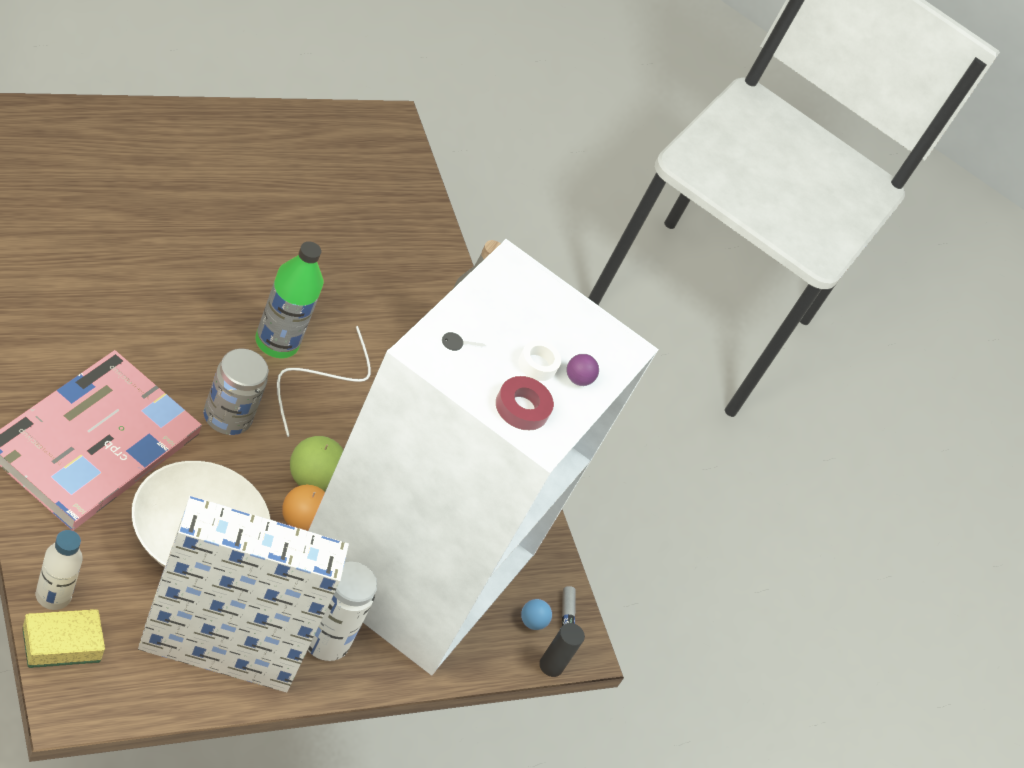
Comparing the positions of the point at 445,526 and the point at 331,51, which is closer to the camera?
the point at 445,526

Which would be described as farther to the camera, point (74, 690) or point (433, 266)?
point (433, 266)

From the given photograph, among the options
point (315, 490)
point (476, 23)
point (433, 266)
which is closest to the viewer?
point (315, 490)

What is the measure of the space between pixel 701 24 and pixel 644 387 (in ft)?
4.21

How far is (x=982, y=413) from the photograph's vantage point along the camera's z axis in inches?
173.13

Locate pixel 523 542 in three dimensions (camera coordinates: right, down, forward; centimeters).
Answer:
(1.6, 22.7, 275.2)

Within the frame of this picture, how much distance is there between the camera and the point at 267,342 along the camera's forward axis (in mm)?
2816

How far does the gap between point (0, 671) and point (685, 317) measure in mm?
1747

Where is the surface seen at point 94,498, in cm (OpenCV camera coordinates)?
(-55.5, 15.2, 255.7)

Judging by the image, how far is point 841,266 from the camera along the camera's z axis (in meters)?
3.84

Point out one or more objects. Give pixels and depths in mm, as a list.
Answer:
- jar [344,612]: 2449 mm
- battery [568,605]: 2708 mm

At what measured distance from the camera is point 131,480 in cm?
260.0

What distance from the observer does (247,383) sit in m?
2.63

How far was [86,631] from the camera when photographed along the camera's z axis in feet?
7.94

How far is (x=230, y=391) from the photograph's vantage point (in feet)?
8.67

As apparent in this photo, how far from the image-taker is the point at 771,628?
3813mm

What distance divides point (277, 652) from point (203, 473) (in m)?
0.31

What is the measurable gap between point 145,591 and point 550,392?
24.63 inches
